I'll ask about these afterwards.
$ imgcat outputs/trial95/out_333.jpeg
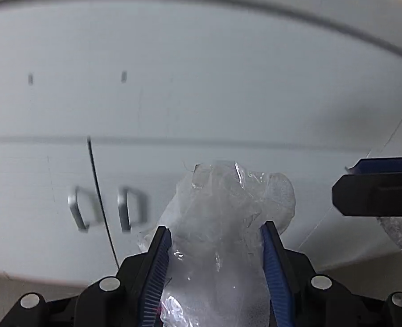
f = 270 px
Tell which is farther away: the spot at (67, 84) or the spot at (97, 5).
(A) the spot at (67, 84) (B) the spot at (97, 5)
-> A
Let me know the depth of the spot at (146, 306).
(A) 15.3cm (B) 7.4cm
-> B
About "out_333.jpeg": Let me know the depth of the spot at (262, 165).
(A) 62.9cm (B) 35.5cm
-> B
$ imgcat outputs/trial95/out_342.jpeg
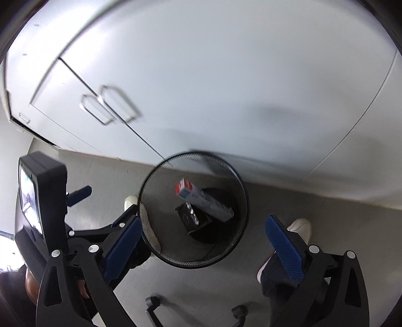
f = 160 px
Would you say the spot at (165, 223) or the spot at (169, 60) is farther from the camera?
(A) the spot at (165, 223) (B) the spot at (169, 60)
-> A
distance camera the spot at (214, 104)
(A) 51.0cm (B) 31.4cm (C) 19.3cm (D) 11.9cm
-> C
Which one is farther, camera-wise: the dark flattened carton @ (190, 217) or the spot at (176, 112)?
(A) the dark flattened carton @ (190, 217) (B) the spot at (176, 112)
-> A
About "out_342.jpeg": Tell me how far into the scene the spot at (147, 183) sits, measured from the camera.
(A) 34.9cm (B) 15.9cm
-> A
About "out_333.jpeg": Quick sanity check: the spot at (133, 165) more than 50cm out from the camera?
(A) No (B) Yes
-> A
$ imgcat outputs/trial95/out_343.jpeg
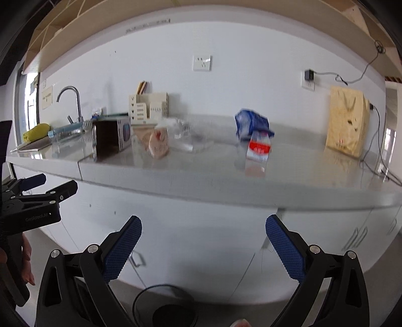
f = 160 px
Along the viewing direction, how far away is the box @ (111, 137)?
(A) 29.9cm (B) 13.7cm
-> A
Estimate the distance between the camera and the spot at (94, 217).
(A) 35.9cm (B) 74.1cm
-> A
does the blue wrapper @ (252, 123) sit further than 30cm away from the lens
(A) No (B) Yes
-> B
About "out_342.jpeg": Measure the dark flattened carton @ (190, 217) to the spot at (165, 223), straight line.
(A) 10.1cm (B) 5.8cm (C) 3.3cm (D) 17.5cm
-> D
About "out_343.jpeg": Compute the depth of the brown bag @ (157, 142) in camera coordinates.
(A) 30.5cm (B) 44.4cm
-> A
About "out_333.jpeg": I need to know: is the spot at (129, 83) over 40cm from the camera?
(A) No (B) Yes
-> A
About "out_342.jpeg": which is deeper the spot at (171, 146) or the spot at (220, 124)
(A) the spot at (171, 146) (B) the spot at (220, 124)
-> A
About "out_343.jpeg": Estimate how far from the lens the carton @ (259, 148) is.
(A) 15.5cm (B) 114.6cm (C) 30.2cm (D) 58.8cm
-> C
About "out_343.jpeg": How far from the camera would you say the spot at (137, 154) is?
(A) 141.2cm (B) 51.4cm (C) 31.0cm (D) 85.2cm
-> C
